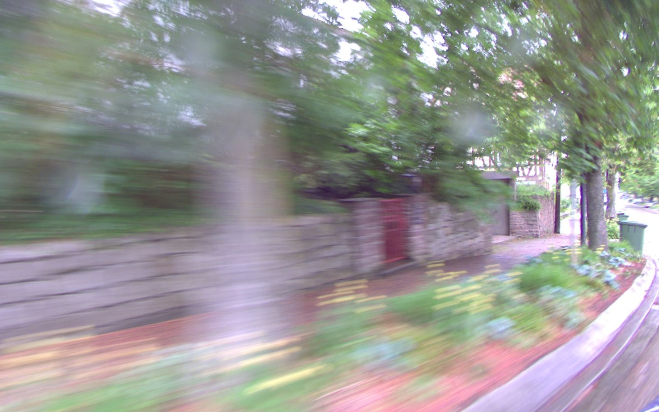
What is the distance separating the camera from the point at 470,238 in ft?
41.8

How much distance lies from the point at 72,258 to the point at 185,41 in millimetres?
3848

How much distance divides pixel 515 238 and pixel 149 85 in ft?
63.8

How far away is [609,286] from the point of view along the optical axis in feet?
22.8

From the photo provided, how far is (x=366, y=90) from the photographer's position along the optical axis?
2718 millimetres

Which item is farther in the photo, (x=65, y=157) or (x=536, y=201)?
(x=536, y=201)

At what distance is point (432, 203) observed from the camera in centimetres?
1090

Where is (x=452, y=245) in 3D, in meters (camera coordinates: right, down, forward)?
(3.20, 0.98, 11.79)

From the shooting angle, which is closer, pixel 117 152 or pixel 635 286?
pixel 117 152

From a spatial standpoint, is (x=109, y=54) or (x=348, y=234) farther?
(x=348, y=234)

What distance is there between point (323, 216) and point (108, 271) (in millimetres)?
3930

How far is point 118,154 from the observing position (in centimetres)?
472

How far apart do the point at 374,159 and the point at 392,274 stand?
122 inches

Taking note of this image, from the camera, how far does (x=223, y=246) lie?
6087mm

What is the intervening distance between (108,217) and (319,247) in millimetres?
3778

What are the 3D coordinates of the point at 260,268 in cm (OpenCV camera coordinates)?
(-105, 90, 658)

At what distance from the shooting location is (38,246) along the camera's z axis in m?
4.27

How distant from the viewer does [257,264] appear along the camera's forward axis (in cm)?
656

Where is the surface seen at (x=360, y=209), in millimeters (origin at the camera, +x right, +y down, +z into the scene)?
(588, 59, 8487)

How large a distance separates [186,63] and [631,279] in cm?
895

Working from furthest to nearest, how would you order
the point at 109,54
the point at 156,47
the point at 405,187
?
the point at 405,187 → the point at 109,54 → the point at 156,47

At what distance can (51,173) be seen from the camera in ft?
19.2

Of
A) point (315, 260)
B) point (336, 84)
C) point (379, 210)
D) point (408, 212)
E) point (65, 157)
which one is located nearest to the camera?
point (336, 84)
